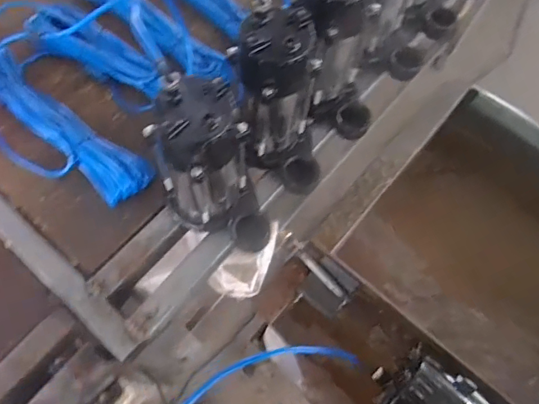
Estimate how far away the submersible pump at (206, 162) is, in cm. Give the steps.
Edge pixels: (199, 77), (237, 248)
True size ~ 21.5 cm
Size in the image = sqrt((237 - 199)**2 + (248 - 77)**2) = 175 px
Focal length ~ 440 px
Distance = focal length * true size / size in the image = 440 * 21.5 / 175 = 54.1 cm
